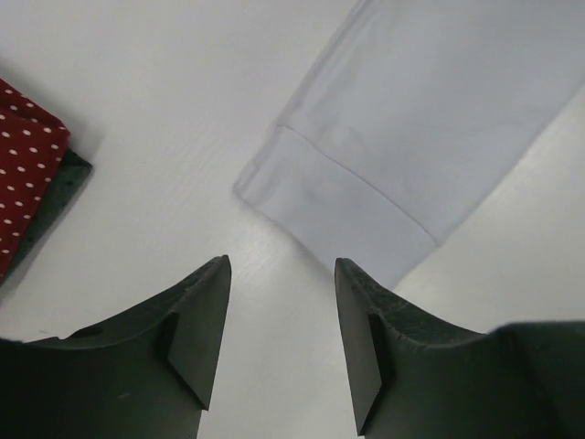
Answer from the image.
1. Is the distance from the camera to the dark skirt at (56, 203) greater than the distance to the red dotted skirt at (23, 170)?
yes
2. Between the surface at (47, 319) and the surface at (422, 108), what's closest to the camera?
the surface at (422, 108)
3. how far away is the red dotted skirt at (23, 170) from the dark skirt at (56, 203)
Roughly is fine.
4 cm
4. what is distance of the surface at (40, 325) to the camera
Roughly is fine.
31 cm
5. Estimate how far from the lens the surface at (497, 123) is. Roughly is fine.
26 cm
6. How far is the surface at (422, 108) from the surface at (548, 140)? Roughly is fine.
9 cm
7. Less than 46 cm from the camera: is that where the surface at (348, 213) is?
yes
8. Report the depth value at the surface at (548, 140). Roughly is fine.
26 cm
